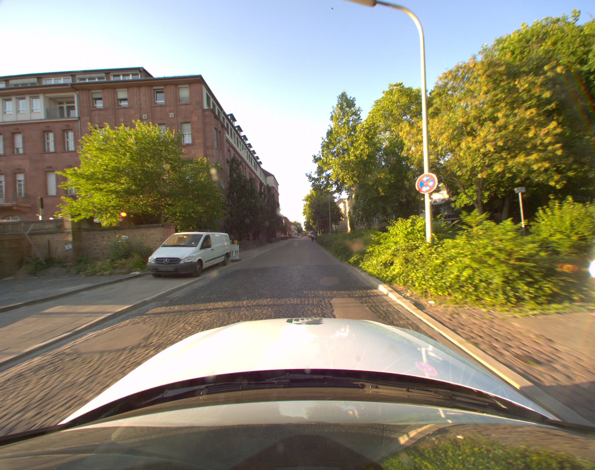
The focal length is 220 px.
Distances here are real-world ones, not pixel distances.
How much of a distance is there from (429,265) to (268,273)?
6504 millimetres

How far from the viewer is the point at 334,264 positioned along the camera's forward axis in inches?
465

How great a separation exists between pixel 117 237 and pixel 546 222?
19794 millimetres

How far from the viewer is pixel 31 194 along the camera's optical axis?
76.9 feet

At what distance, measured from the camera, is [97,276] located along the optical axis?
10.2 meters

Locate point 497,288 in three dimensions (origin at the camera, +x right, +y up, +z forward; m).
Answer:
(3.86, -1.06, 4.38)

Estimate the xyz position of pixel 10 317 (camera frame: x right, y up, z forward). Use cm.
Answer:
(-658, -188, 503)

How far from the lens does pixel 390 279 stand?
643 cm

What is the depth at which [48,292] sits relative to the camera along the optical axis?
7.86 m

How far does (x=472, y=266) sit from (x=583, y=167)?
11.3m

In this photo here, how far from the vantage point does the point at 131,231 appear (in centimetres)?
1151

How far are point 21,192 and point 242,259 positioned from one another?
1059 inches

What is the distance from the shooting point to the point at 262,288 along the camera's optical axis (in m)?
7.16

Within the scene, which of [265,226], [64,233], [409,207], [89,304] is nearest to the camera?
[89,304]

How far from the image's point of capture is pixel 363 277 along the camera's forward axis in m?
8.08

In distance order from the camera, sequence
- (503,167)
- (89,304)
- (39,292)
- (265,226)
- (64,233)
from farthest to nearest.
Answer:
(265,226), (64,233), (503,167), (39,292), (89,304)

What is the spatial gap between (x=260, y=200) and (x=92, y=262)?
22.3m

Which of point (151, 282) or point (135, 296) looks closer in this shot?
point (135, 296)

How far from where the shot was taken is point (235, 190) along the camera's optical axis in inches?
1070

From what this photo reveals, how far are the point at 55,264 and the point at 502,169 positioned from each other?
2236cm

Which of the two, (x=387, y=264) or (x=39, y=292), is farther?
(x=39, y=292)

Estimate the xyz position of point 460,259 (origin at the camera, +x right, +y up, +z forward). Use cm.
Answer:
(345, -56, 485)

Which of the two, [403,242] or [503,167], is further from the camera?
[503,167]
